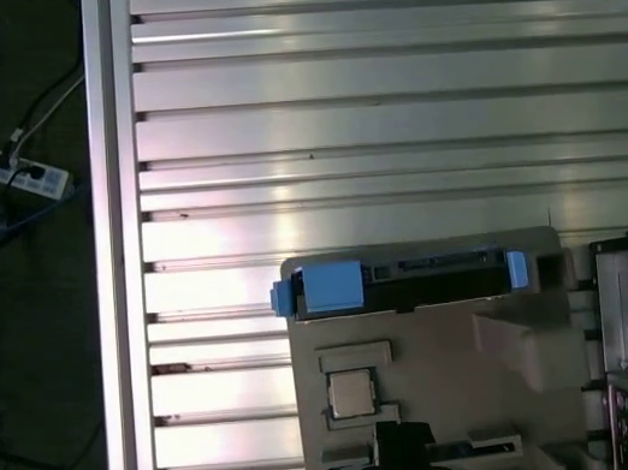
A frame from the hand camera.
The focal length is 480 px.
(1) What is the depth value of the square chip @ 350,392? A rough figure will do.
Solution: 35 centimeters.
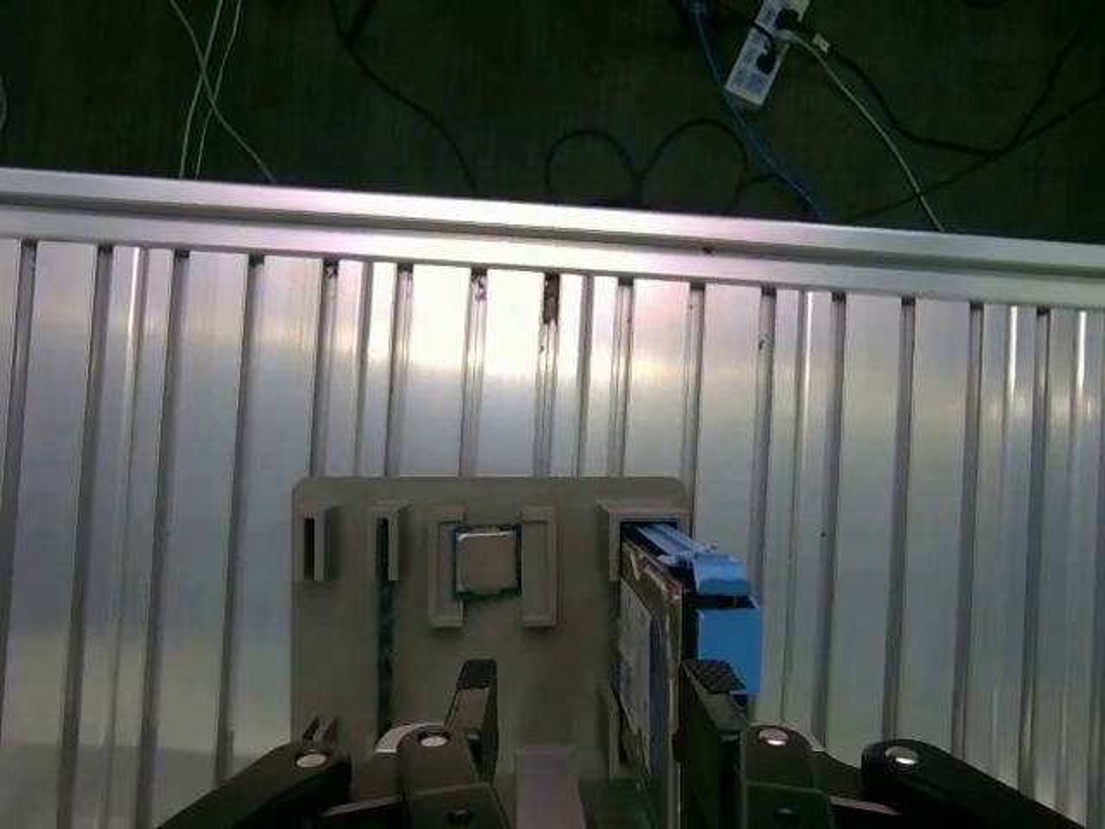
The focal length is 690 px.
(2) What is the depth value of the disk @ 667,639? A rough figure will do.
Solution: 23 centimeters.
